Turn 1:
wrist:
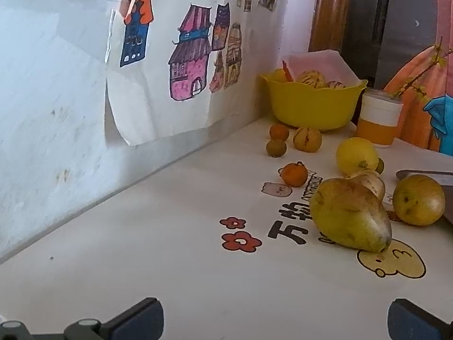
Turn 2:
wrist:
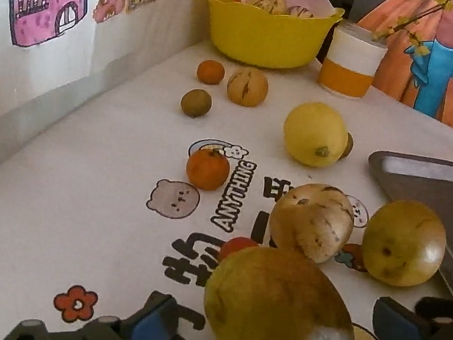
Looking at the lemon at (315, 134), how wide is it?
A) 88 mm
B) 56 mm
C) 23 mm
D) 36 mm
B
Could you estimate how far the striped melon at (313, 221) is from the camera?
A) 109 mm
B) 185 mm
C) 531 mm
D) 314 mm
B
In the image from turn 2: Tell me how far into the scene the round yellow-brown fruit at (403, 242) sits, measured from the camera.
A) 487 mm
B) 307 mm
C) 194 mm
C
